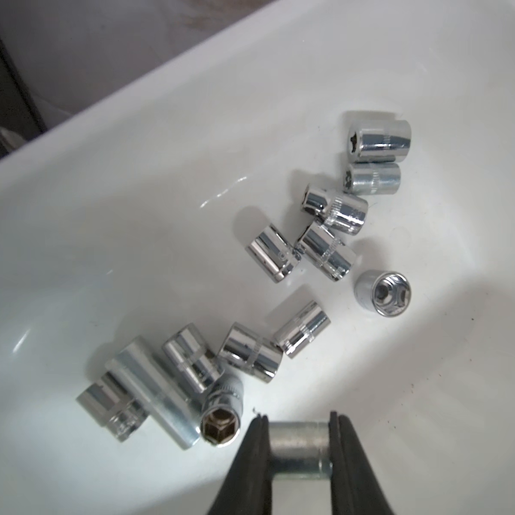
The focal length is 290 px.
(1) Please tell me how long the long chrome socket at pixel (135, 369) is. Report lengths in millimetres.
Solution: Approx. 47 millimetres
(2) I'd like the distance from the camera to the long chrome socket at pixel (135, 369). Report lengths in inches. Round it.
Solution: Approx. 5 inches
